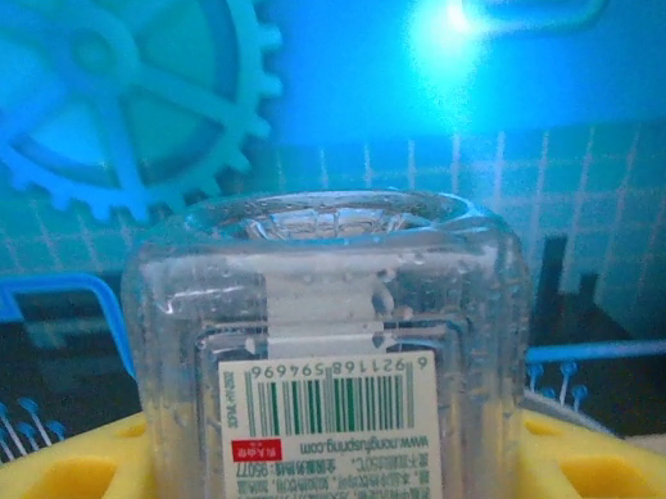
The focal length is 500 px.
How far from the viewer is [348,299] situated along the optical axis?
65mm

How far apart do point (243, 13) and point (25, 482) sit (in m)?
0.367

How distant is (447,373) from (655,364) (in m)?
0.599

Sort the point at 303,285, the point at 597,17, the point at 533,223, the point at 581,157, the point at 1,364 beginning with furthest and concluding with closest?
the point at 1,364 → the point at 533,223 → the point at 581,157 → the point at 597,17 → the point at 303,285

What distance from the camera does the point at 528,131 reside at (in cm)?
41.4

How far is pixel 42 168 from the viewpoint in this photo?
1.402 feet

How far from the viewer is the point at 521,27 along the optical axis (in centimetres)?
37.3

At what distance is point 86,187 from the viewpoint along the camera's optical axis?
437 mm

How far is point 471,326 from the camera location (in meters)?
0.068

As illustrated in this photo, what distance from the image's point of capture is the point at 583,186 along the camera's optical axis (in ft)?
1.442

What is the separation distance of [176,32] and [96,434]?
36.3 centimetres

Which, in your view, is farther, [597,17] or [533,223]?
[533,223]

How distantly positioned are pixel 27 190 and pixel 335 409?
1.520ft

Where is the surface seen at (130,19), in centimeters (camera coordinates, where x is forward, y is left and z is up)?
(37.0, 15.1, 17.1)

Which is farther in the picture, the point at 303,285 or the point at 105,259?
the point at 105,259

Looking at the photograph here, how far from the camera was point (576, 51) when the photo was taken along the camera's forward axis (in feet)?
1.253

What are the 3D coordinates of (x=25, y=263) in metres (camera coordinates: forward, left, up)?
(0.474, 0.294, -0.014)

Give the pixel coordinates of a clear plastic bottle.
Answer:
[326,359]
